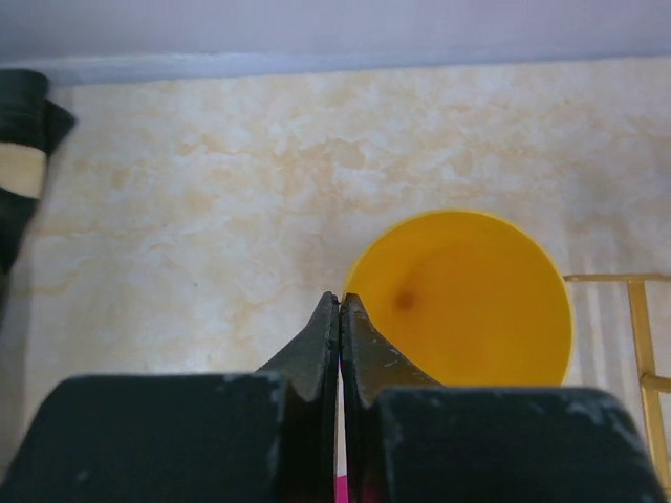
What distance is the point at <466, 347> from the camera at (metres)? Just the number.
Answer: 0.176
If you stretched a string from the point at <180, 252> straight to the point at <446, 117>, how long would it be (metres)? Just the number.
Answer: 0.258
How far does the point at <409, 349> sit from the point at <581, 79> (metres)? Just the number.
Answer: 0.328
